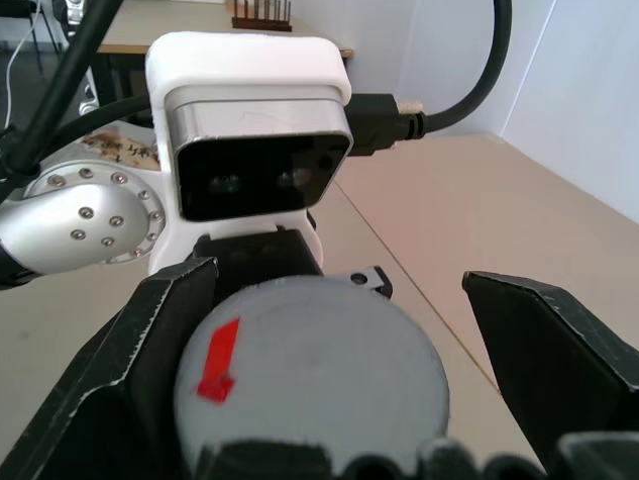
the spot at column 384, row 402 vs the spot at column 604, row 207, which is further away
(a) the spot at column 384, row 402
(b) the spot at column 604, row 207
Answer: b
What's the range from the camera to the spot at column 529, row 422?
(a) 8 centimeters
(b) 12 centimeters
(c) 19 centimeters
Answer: a
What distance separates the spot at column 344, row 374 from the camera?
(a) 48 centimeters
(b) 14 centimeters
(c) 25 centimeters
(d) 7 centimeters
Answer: d
